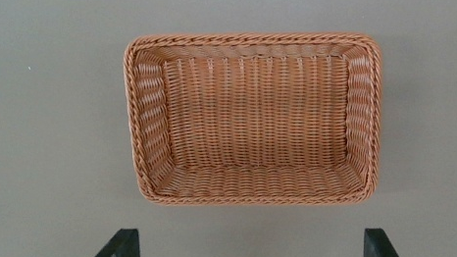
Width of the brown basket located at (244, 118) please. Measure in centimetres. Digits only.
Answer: 23.9
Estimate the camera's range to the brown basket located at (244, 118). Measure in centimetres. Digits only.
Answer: 58.0
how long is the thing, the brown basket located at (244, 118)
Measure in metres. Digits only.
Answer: 0.340
